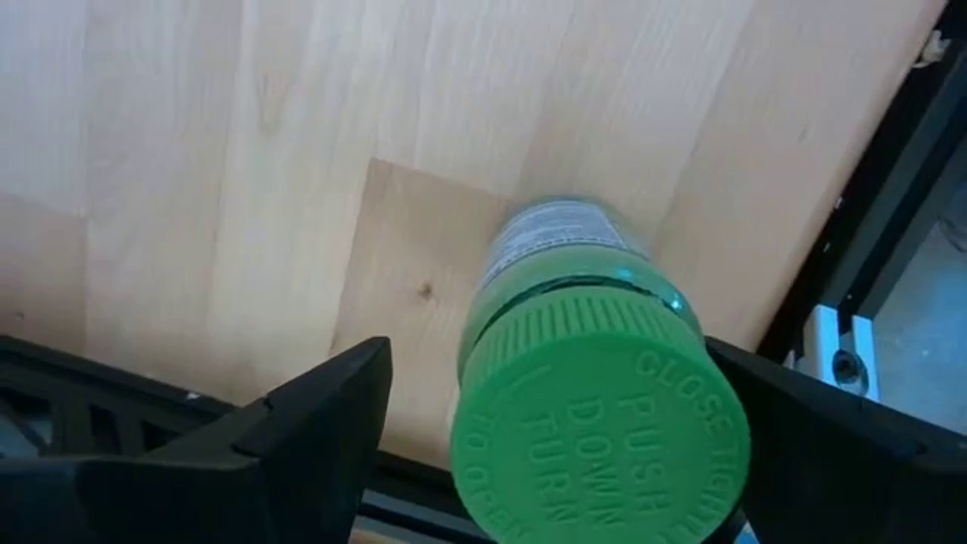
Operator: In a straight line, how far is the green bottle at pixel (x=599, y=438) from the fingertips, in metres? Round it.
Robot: 0.04
